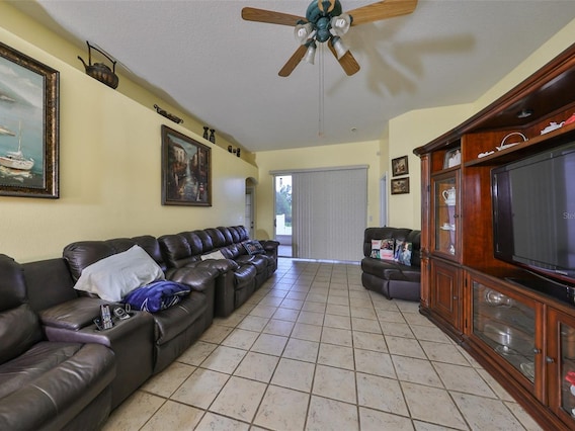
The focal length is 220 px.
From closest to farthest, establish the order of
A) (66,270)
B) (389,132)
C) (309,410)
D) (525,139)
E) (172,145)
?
(309,410) → (66,270) → (525,139) → (172,145) → (389,132)

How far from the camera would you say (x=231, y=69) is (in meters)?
2.58

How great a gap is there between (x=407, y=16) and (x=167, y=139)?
2988 mm

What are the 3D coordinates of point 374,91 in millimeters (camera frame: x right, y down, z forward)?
(1212, -1762, 3215)

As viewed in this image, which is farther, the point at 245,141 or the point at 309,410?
the point at 245,141

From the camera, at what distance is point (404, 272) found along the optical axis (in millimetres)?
3163

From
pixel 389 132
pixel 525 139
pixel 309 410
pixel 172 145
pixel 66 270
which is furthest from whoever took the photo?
pixel 389 132

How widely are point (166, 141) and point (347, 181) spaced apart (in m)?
4.14

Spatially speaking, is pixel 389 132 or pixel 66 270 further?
pixel 389 132

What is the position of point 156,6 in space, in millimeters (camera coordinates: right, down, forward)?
(-1081, -1711, 1744)

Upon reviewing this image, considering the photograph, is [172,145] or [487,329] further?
[172,145]

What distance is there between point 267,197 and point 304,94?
11.1 ft

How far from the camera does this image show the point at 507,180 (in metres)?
1.90

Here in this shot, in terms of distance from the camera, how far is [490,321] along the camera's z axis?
1946mm

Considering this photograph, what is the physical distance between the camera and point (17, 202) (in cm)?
158

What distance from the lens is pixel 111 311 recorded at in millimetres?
1479

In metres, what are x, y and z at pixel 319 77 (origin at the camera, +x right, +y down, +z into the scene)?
(0.39, -1.74, 2.81)

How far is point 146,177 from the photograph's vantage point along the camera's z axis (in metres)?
2.73

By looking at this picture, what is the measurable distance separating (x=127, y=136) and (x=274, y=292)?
2898 millimetres

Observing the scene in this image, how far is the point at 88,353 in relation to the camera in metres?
1.11

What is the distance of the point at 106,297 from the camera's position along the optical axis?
65.5 inches

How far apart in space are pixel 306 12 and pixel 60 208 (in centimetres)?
268

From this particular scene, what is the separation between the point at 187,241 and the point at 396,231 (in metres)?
3.36
